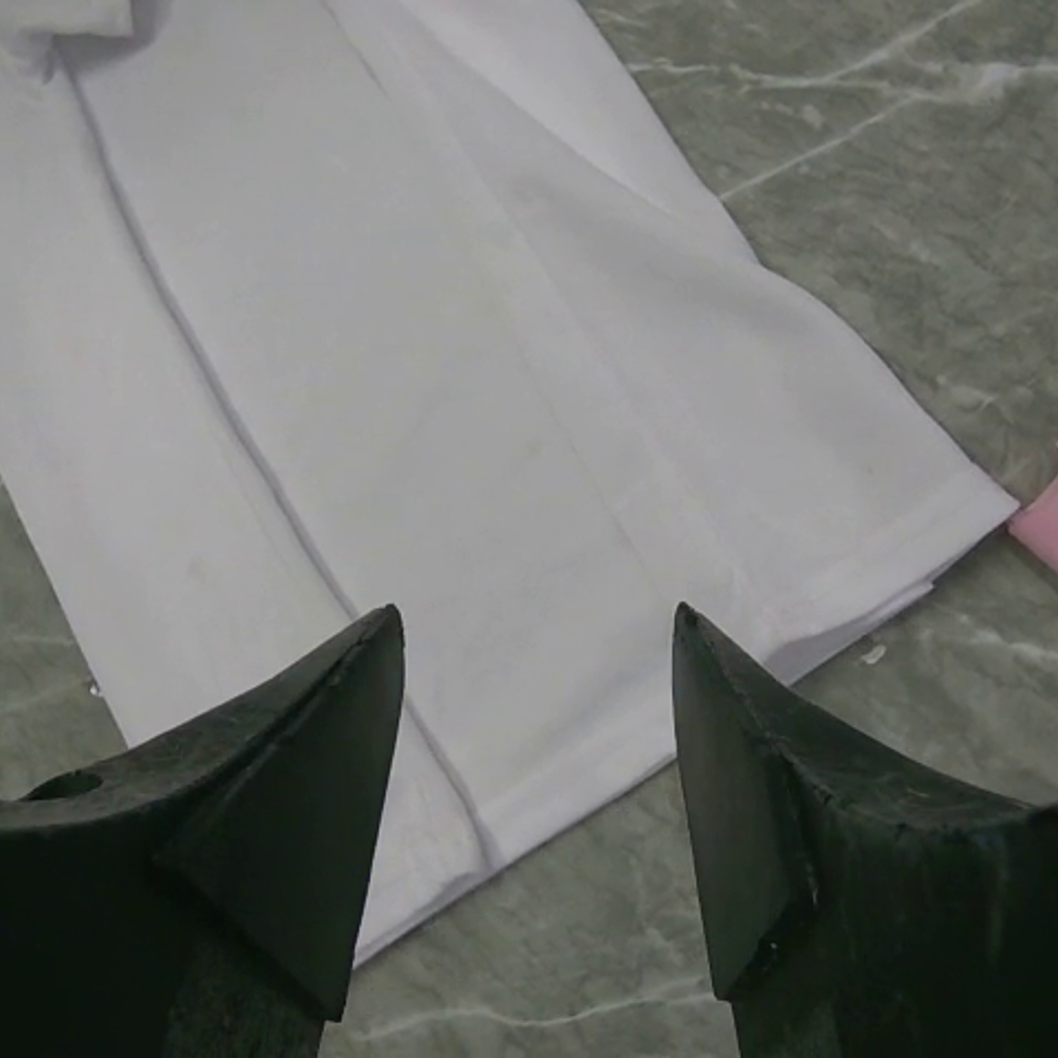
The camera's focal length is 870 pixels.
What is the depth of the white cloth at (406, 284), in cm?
31.5
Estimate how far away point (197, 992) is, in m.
0.071
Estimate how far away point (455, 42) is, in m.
0.313
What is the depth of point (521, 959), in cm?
26.5
